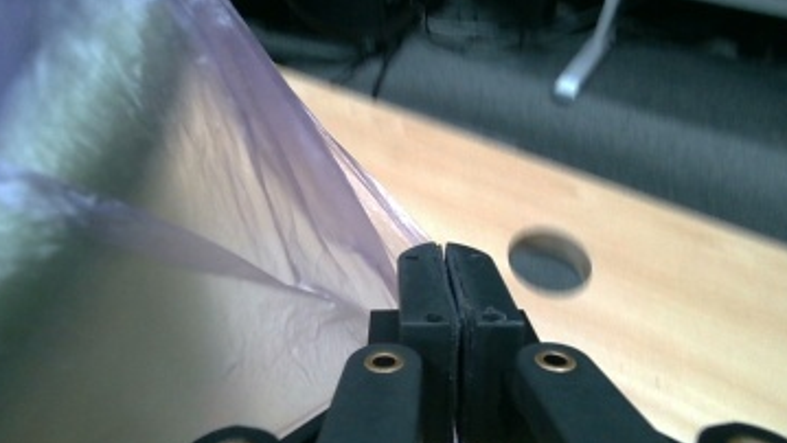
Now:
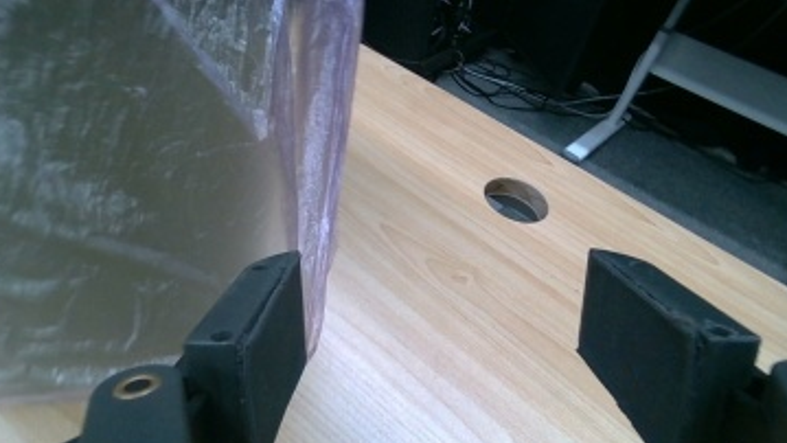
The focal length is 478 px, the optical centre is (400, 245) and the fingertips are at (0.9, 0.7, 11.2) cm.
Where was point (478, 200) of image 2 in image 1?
[506, 282]
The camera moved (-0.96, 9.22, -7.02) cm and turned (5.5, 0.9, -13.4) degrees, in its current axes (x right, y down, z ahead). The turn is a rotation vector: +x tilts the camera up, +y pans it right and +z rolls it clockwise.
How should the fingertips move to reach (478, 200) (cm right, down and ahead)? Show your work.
Match in image 1: (506, 282)
Lens distortion: small
Without the rotation = (506, 282) rotated by (-5.5, -0.9, 13.4) degrees = (483, 351)
Shift in y = 351 - 200 = 151 px
Pixels from centre = 351 - 245 = 106 px
Depth = (focal length * move down - pixels from centre * move ahead) / shift = (478 * 9.22 - 106 * (-7.02)) / 151 = (4407.16 - (-744.12)) / 151 = 5151.28 / 151 = 34.1 cm
Right of the camera = (x - centre x) * depth / focal length = (478 - 400) * 34.1 / 478 = 5.6 cm
Down from the camera = (y - centre y) * depth / focal length = (200 - 245) * 34.1 / 478 = -3.2 cm
From the fingertips = (right, down, depth) - fingertips = (5.6, -3.2, 34.1) - (0.9, 0.7, 11.2) = (4.7, -3.9, 22.9) cm
If I closed now, would that point be between the fingertips? no
